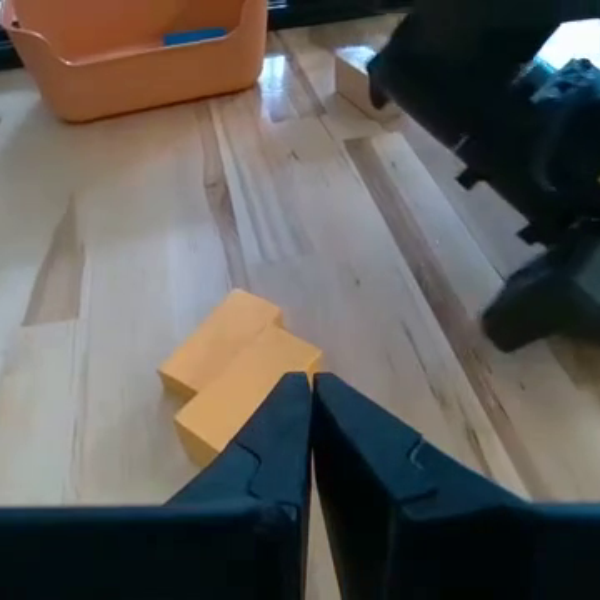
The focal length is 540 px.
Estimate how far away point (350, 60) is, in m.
0.415
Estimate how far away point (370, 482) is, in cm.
6.4
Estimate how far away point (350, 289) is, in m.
0.289
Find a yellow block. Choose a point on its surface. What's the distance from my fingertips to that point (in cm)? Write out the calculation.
Where the fingertips would meet: pixel (316, 393), depth ≈ 10.9 cm
Yellow block: pixel (277, 355), depth ≈ 22.7 cm
Forward = object depth − fingertip depth = 22.7 − 10.9 = 11.8 cm
Right of the fingertips ≈ -0.5 cm
Down from the fingertips ≈ 0.4 cm
Total distance = √(forward² + right² + down²) = √(11.8² + (-0.5)² + 0.4²) = 11.8 cm
